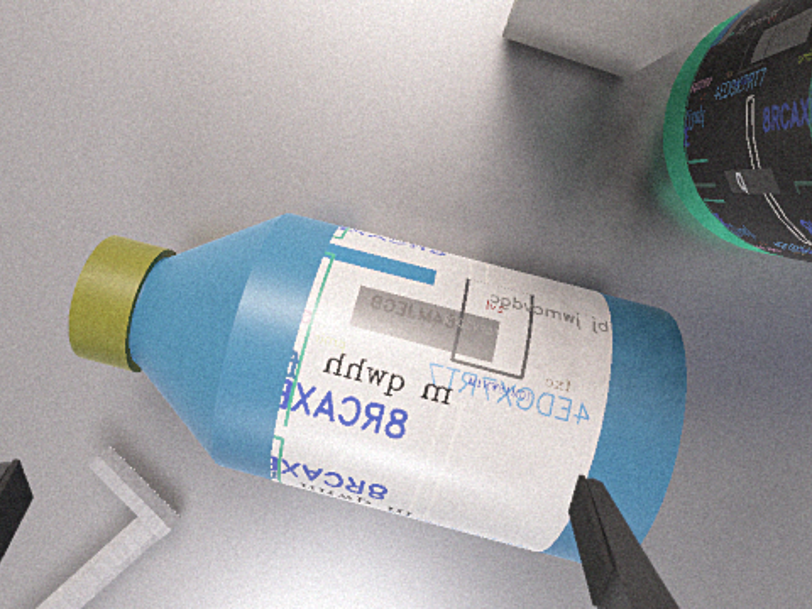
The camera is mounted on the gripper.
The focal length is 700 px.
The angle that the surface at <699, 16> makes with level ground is 90°.
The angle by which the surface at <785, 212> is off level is 90°.
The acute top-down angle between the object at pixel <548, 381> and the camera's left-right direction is 14°.
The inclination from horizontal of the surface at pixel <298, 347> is 16°.
